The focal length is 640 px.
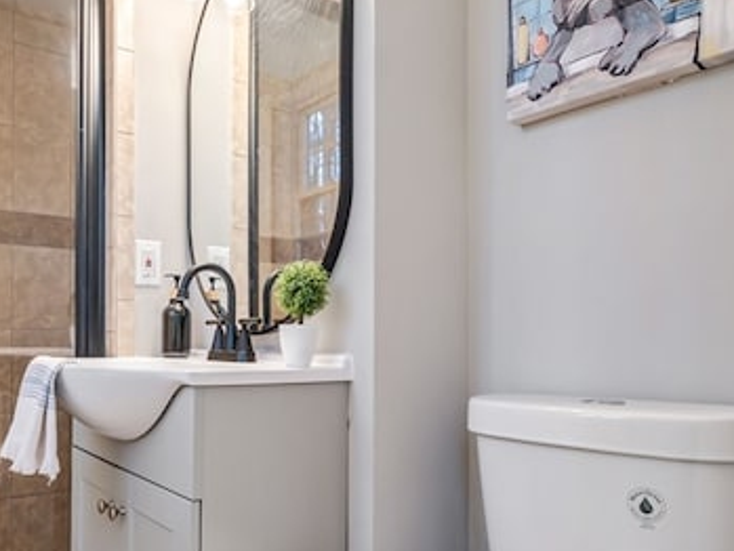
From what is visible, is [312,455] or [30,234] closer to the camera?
[312,455]

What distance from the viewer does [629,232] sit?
1144 mm

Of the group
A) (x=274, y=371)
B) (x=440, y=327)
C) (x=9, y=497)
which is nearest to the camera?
(x=274, y=371)

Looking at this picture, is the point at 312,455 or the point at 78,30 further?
the point at 78,30

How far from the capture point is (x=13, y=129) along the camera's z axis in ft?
5.28

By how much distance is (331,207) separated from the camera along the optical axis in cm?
126

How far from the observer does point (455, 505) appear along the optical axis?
4.13ft

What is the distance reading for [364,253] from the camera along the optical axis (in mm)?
1185

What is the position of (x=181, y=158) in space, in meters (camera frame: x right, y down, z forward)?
(-0.50, -0.31, 1.73)

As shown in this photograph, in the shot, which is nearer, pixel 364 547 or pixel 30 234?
pixel 364 547

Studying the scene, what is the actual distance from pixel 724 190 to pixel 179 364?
1.00 m

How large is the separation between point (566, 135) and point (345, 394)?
61 cm

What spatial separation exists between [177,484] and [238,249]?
2.47 ft

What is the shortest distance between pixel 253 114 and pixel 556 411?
101 cm

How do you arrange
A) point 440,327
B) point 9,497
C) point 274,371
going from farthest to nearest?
point 9,497, point 440,327, point 274,371

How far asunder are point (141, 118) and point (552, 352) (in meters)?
1.17

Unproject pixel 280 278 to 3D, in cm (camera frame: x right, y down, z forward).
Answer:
(-17, 1, 122)

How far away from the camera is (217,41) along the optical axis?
1694 mm

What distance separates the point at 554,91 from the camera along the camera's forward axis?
122 cm

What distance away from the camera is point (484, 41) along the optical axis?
1.37 meters

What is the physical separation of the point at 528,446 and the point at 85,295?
3.84 ft

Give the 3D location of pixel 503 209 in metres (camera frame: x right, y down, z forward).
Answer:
(0.26, -0.12, 1.31)

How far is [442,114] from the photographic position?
1332mm
